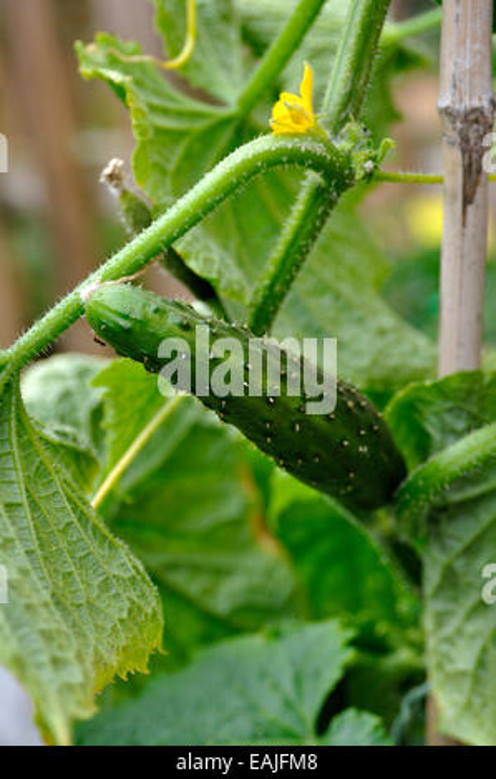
how long is the thing, the cucumber at (266, 418)
Use inches.
That's around 3.9 inches.
Could you check which is nearer to the camera, the green leaf at (259, 224) or the yellow cucumber flower?
I'd say the yellow cucumber flower.
Planning a pinch grasp on the cucumber at (266, 418): how wide is it in inches?
1.0 inches
